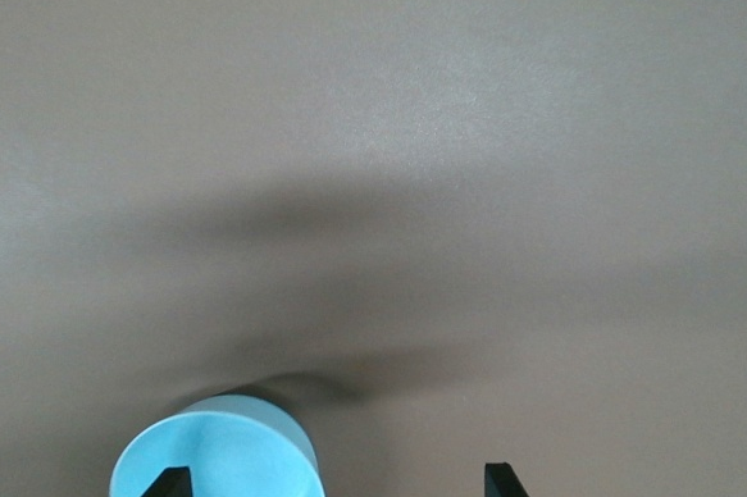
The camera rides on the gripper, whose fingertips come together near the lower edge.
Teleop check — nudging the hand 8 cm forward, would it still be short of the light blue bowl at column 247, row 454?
yes
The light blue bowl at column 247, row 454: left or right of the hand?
For alignment with the light blue bowl at column 247, row 454, the direction of travel is left.
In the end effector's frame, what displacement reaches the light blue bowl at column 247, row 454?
In the end effector's own frame, reaching the light blue bowl at column 247, row 454 takes a move of 6.7 cm left, 5.9 cm down and 14.6 cm forward.
